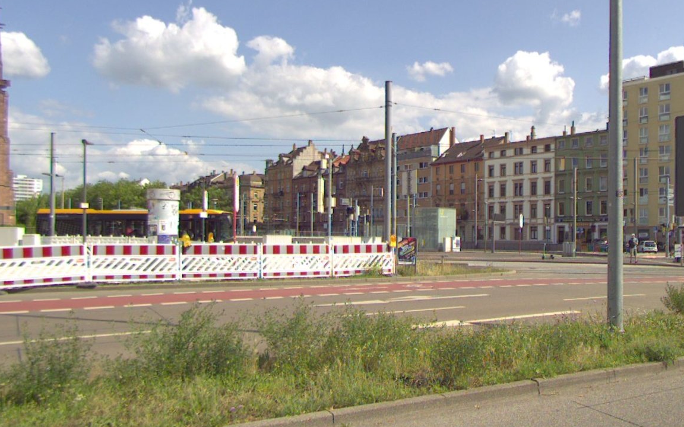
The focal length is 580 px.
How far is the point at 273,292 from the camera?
13.4m

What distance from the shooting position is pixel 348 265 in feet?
59.6

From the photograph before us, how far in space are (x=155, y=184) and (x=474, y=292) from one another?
42.1ft

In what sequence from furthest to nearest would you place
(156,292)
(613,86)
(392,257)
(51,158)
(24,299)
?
(51,158), (392,257), (156,292), (24,299), (613,86)

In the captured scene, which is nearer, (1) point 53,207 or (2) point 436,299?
(2) point 436,299

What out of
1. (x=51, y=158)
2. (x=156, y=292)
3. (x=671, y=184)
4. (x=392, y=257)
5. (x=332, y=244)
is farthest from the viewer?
(x=51, y=158)

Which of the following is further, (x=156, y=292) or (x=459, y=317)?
(x=156, y=292)

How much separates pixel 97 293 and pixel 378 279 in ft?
23.0

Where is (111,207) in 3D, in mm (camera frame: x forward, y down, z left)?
(38711, -370, 14258)

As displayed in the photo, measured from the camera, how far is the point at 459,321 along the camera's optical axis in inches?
390

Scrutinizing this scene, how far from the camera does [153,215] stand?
846 inches

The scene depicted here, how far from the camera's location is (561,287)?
14676 millimetres

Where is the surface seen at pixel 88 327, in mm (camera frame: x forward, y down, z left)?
(9262, 1642, 3758)

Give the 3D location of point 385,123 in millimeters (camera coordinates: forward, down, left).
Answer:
(22694, -3378, -1716)

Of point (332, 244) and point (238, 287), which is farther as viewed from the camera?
point (332, 244)

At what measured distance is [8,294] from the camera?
13.2m

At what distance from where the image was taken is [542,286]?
14.9 meters

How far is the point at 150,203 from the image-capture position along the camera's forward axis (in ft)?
70.6

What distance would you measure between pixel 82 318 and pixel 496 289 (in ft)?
29.5

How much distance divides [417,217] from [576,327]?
167 feet

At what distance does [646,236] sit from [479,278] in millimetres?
59752

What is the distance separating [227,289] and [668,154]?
981 cm

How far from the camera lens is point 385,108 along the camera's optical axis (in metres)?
22.7
